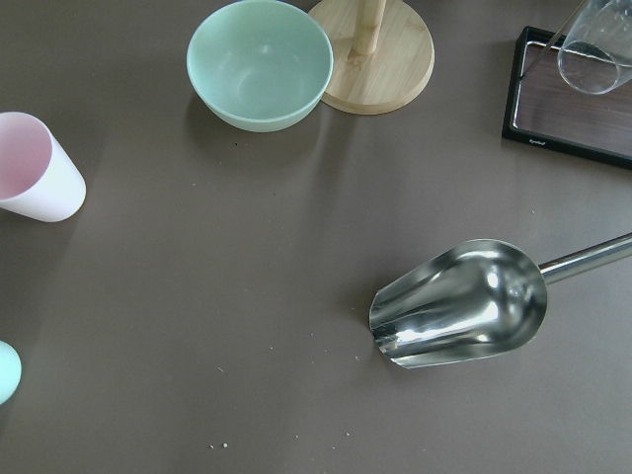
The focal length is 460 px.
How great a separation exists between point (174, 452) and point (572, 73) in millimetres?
525

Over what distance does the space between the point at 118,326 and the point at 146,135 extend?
188mm

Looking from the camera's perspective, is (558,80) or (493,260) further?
(558,80)

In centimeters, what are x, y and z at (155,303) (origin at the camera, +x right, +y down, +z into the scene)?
(-14.5, 6.1, 41.1)

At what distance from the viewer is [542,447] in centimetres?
39.2

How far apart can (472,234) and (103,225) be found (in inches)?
13.85

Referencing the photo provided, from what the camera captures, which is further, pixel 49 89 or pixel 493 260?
pixel 49 89

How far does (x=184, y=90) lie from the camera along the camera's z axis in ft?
1.553

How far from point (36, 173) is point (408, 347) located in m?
0.381

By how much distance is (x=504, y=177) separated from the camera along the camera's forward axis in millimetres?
461

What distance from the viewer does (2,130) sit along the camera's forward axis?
14.82 inches

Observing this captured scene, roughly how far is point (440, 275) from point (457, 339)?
56 mm

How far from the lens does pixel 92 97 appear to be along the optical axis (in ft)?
1.532

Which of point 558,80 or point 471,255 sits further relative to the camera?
point 558,80

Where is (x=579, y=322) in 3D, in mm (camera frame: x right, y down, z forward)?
(243, 81, 423)

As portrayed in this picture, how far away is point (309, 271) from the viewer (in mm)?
425

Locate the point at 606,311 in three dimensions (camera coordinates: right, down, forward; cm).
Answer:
(27.2, 7.1, 42.7)

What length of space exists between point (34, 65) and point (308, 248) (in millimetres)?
347

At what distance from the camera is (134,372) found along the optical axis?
394 mm

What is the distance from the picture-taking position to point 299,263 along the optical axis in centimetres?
42.7

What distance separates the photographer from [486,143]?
0.470 meters
